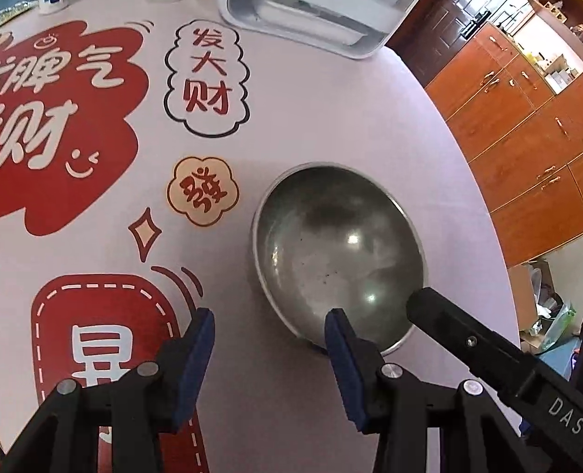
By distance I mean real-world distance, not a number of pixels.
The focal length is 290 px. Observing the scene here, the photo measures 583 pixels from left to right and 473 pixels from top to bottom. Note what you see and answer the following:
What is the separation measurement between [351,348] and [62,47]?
1.238 ft

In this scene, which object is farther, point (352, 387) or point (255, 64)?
point (255, 64)

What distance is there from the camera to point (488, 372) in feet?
0.281

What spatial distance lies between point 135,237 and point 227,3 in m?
0.307

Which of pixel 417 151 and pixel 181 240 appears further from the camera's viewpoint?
pixel 417 151

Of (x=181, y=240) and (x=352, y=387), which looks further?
(x=181, y=240)

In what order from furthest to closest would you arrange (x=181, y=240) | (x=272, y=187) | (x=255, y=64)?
1. (x=255, y=64)
2. (x=181, y=240)
3. (x=272, y=187)

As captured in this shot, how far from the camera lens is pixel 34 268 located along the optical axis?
11.8 centimetres

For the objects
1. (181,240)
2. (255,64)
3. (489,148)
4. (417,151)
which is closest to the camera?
(181,240)

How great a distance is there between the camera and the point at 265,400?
0.148 metres

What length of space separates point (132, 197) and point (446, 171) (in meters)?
0.375

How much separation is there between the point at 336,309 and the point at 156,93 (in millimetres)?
223

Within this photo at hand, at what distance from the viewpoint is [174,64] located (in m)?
0.226

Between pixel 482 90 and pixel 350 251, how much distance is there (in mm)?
1883

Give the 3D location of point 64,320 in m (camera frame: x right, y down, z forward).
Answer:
(-0.126, 0.047, 0.117)

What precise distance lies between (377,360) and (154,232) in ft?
0.470

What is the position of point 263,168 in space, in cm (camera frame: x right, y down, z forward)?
(-2.1, -5.3, 21.4)

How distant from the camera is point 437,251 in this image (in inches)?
10.51

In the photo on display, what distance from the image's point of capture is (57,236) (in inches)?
5.16

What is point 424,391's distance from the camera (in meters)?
0.067

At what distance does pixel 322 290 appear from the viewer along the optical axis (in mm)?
166

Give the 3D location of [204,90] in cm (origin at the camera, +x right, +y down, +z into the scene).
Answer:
(-7.6, -13.4, 22.5)

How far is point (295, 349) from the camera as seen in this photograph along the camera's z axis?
169 mm
